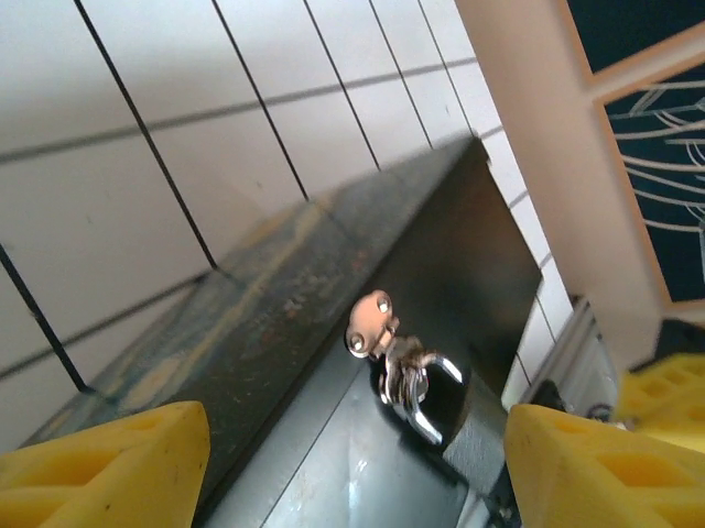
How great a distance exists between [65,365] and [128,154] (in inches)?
5.06

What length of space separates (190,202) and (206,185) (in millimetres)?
19

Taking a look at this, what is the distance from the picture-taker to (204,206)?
0.295 m

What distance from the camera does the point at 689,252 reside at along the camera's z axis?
601 millimetres

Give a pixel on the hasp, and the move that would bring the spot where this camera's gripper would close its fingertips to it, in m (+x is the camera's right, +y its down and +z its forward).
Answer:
(371, 321), offset (0.005, -0.018, 0.037)

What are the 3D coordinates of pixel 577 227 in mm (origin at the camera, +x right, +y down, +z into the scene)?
(354, -62, 674)

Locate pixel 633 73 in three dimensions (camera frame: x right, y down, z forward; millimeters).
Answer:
(367, -251, 558)

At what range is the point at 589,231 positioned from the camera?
0.667 metres

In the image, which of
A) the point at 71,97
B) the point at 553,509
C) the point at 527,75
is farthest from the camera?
the point at 527,75

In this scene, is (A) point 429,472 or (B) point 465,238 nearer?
(A) point 429,472

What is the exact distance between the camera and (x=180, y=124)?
0.293 m

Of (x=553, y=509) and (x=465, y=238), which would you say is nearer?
(x=553, y=509)

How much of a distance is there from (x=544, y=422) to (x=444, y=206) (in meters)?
0.104

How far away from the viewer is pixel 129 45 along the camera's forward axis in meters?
0.280

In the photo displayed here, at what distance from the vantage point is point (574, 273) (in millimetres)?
706

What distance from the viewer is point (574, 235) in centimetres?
68.2

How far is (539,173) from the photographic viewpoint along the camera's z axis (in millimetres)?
675

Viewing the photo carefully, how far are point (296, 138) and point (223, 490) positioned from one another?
0.307m
